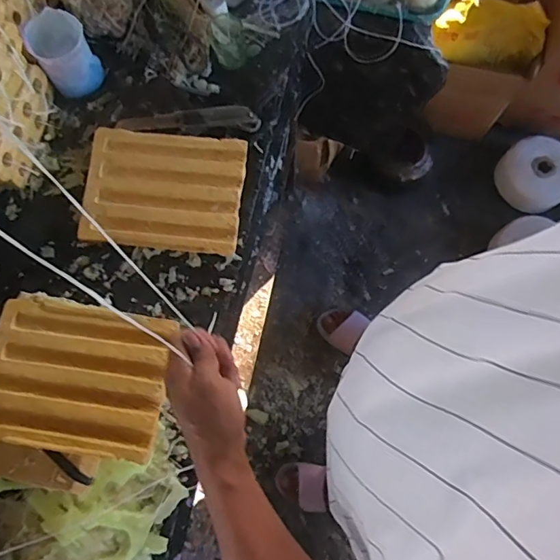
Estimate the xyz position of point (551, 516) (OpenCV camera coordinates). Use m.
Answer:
(0.102, 0.089, 0.188)

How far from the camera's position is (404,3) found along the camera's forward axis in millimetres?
801

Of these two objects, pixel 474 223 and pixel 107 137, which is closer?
pixel 107 137

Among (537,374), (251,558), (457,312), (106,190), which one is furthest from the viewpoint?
(106,190)

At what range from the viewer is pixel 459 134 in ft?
5.379

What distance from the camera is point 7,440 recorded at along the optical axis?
55.9cm

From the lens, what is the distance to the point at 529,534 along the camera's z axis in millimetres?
191

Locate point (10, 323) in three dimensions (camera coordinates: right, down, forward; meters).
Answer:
(-0.329, 0.053, 0.609)

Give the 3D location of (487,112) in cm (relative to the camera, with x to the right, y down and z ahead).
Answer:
(61.4, -49.6, 149.1)

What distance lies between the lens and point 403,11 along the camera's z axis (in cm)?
81.2

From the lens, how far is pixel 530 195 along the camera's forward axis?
1471 millimetres

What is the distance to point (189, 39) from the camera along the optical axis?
771 millimetres

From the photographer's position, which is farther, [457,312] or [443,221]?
[443,221]

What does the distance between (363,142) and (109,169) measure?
0.647 meters

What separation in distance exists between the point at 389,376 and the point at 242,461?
7.24 inches

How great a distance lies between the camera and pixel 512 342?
235 millimetres

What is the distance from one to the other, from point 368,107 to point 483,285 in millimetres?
858

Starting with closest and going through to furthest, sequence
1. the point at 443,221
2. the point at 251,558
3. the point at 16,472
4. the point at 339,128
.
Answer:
the point at 251,558 < the point at 16,472 < the point at 339,128 < the point at 443,221

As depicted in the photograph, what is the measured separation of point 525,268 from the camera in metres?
0.254

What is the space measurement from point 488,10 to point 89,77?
0.982 metres

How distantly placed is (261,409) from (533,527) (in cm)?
127.6

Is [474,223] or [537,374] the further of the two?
[474,223]

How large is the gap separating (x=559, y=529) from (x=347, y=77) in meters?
0.949
